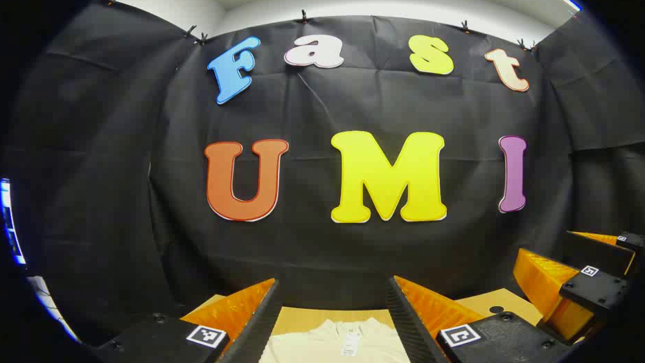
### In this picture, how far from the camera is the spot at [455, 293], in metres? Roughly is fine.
0.54

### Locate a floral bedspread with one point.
not in the image

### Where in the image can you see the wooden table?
[313, 319]

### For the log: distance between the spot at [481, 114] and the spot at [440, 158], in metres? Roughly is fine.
0.28

